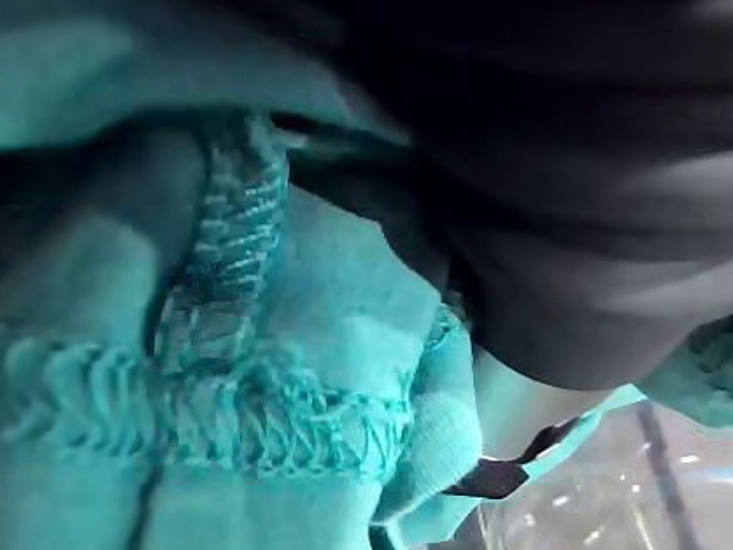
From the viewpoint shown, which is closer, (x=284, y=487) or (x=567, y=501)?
(x=284, y=487)

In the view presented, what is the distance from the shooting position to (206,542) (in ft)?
0.203

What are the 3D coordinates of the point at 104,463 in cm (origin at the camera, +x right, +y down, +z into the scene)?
(-3.0, 2.2, 5.9)

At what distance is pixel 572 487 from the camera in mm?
470

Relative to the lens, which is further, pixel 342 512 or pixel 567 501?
pixel 567 501

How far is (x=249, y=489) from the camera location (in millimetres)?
62

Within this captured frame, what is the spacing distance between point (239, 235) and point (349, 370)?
21mm

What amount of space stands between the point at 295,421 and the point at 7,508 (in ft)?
0.105

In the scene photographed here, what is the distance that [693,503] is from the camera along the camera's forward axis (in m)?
0.404

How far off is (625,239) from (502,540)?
1.738 feet

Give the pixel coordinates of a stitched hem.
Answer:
[181,412]

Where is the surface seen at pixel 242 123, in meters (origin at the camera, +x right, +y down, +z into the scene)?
(-0.015, -0.018, 0.064)

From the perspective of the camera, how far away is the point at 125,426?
0.196ft

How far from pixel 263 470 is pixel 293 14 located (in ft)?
0.175

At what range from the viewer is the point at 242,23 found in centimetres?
6.2

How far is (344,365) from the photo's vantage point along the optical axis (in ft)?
0.206

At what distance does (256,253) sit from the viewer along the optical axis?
0.062 metres
